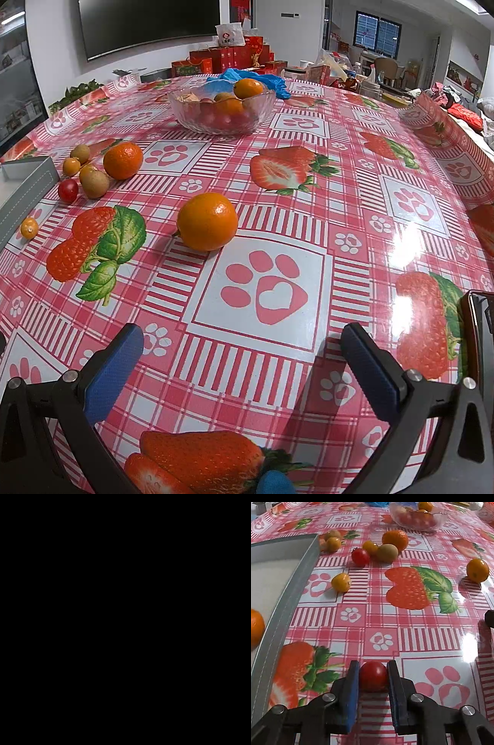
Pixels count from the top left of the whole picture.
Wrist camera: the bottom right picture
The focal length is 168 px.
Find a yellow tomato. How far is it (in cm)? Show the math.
Position in the image: (341, 582)
Opposite edges: (332, 588), (350, 579)
Span in the image = √((350 - 332)² + (588 - 579)²) = 20 px
Physical span ≈ 2.2 cm
Depth = focal length × physical span / span in the image = 168 × 2.2 / 20 = 18.5 cm
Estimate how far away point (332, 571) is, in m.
0.208
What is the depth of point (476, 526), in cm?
37.6
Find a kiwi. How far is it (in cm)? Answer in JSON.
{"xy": [387, 553], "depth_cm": 20.8}
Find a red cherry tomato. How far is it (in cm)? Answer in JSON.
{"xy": [374, 675], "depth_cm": 10.9}
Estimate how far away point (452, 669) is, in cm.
13.0
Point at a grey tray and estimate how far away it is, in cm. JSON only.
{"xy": [285, 605], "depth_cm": 14.1}
